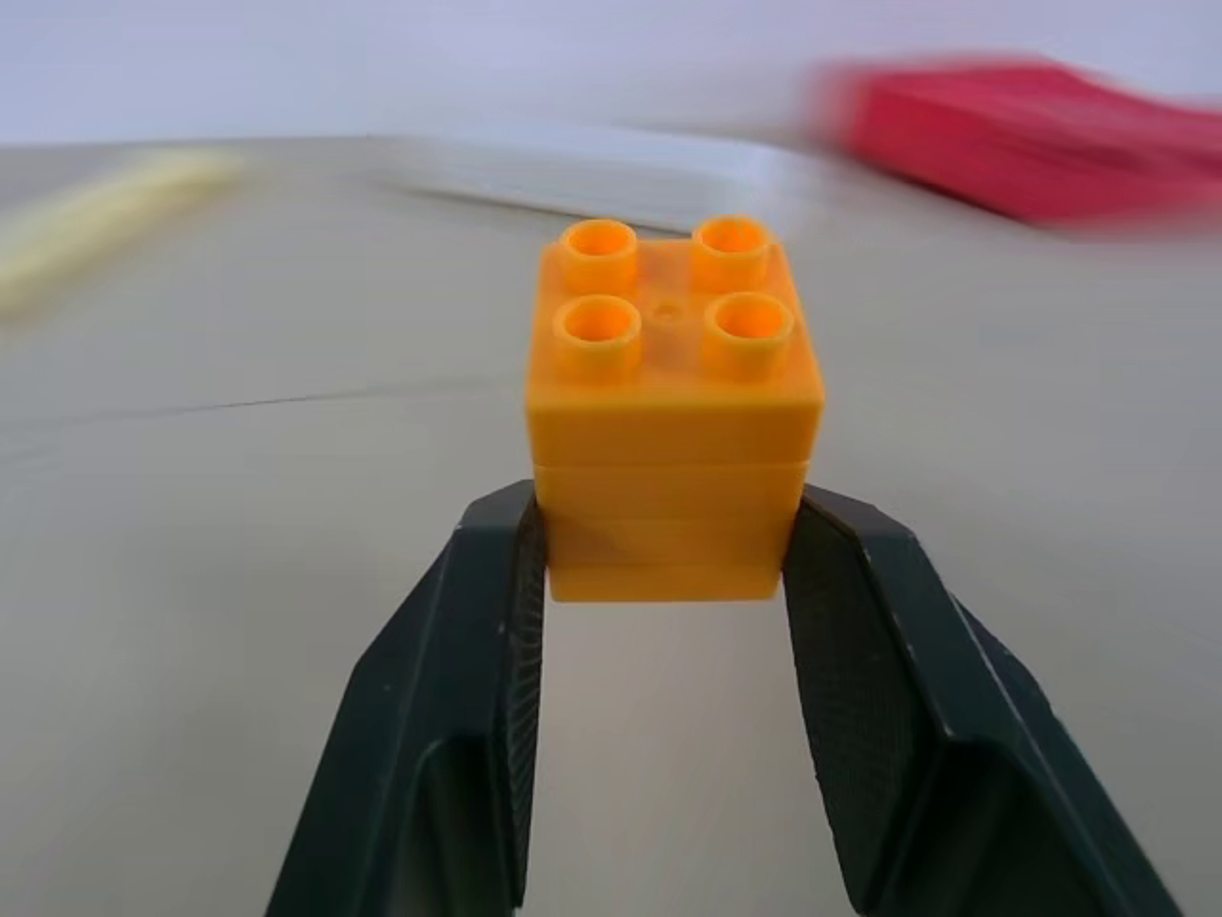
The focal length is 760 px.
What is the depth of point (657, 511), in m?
0.09
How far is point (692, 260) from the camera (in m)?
0.09
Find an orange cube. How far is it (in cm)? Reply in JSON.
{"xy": [674, 407], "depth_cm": 7.9}
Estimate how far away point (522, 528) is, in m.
0.08
